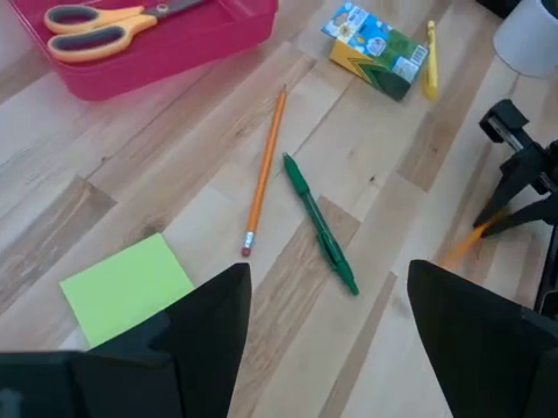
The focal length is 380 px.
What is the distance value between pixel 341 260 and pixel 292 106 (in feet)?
0.568

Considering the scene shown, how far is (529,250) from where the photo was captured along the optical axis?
38.5 centimetres

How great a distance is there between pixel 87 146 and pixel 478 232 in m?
0.378

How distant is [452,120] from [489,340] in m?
0.430

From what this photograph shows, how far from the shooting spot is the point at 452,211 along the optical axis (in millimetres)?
383

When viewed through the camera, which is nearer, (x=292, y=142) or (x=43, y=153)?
(x=43, y=153)

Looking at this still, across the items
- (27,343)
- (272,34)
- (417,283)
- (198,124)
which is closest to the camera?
(417,283)

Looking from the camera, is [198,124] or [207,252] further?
[198,124]

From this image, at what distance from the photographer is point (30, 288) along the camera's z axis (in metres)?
0.273

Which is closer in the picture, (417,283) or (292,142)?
(417,283)

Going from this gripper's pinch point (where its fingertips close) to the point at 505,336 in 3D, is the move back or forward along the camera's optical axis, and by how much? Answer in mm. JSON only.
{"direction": "back", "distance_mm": 46}

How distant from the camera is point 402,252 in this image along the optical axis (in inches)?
13.77

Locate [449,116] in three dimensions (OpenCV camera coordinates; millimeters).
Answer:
(203, -110, 441)

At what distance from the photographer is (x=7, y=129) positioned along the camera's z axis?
319mm

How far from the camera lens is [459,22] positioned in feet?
1.739

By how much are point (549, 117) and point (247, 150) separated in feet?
1.362

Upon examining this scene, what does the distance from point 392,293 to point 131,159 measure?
0.257m

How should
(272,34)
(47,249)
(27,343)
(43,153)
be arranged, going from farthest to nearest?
(272,34) → (43,153) → (47,249) → (27,343)

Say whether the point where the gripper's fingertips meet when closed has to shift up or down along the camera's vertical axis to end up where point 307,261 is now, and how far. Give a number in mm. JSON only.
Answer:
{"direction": "down", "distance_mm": 26}

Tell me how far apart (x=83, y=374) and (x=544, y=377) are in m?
0.062

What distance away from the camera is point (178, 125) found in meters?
0.356

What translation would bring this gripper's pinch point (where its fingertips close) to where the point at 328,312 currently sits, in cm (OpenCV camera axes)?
(2.7, 6.6, 20.2)

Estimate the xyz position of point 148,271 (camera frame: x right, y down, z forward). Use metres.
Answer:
(-0.097, 0.046, 0.284)

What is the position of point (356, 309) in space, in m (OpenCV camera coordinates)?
(0.066, 0.085, 0.317)

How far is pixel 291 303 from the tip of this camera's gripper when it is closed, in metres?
0.207

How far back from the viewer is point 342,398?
0.932 feet

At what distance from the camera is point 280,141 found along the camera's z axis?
1.226 ft
